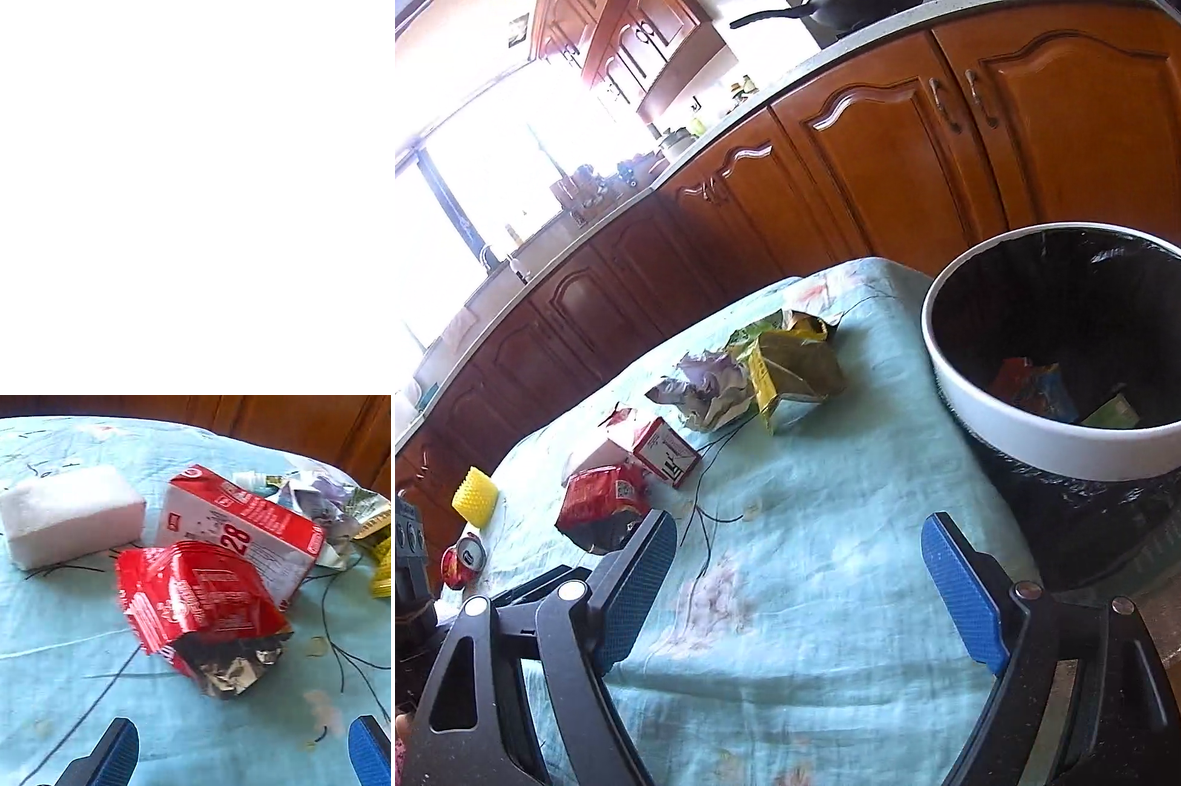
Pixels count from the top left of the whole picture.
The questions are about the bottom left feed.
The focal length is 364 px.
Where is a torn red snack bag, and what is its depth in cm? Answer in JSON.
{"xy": [201, 603], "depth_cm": 13.3}
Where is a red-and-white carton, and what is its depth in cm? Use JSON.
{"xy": [244, 525], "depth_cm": 17.9}
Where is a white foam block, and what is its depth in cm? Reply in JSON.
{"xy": [71, 518], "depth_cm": 17.1}
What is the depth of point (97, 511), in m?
0.179
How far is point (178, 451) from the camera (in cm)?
31.3
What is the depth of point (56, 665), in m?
0.149
